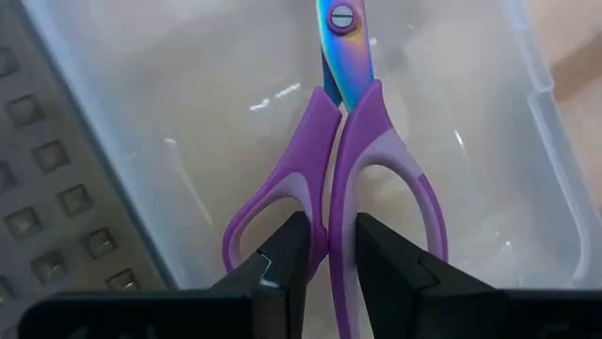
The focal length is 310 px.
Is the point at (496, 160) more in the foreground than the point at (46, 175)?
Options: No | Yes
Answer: No
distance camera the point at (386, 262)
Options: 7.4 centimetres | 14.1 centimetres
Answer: 7.4 centimetres
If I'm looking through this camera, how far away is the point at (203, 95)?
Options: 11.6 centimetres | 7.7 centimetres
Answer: 11.6 centimetres
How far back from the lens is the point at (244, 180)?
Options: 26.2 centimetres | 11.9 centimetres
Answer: 11.9 centimetres
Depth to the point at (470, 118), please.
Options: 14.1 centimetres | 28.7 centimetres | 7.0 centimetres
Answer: 14.1 centimetres
